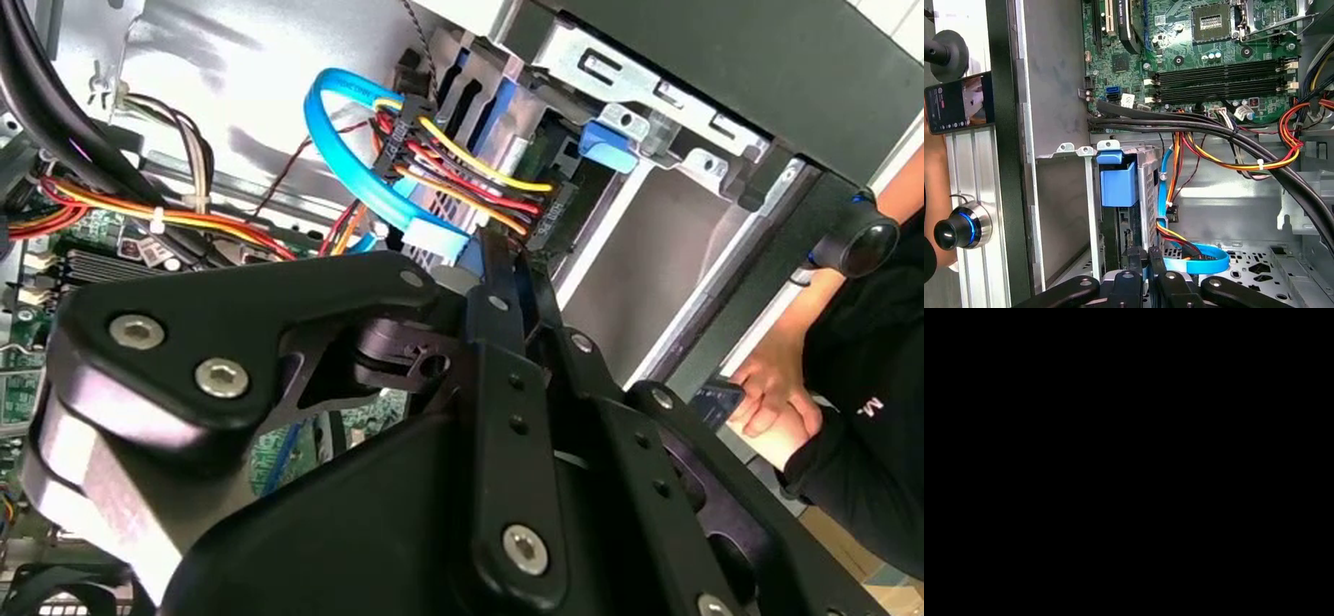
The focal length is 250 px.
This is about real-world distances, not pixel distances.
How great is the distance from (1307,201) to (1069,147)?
183 mm

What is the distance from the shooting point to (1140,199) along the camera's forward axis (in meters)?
0.188

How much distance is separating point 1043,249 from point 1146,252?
0.115 m

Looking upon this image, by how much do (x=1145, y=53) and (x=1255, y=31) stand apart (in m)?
0.122

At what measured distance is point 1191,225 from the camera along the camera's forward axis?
0.324 m

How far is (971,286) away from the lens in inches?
16.89

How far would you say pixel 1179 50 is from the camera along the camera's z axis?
0.299 metres

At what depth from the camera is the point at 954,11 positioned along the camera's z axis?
0.401 metres

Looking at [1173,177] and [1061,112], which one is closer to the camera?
[1173,177]

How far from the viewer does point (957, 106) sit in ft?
1.312

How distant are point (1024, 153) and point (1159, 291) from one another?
0.441 ft

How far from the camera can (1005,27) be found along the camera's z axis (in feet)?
0.584

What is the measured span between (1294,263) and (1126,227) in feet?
0.677

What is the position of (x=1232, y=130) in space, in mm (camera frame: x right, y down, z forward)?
(95, -24, 232)

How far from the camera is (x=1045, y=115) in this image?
24.9 centimetres

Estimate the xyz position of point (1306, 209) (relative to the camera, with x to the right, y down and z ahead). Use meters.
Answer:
(0.132, 0.039, 0.187)

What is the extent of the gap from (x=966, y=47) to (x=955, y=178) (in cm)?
21.1

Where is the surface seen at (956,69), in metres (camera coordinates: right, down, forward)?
(-0.277, -0.140, 0.402)

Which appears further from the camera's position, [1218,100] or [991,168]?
[991,168]

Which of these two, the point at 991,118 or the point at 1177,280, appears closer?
the point at 1177,280

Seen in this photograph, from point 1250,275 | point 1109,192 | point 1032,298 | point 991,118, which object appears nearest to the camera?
point 1032,298

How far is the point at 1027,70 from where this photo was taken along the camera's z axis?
185 millimetres

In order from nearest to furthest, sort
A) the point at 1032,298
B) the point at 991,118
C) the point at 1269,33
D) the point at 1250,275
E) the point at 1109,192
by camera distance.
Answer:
the point at 1032,298
the point at 1109,192
the point at 1250,275
the point at 1269,33
the point at 991,118
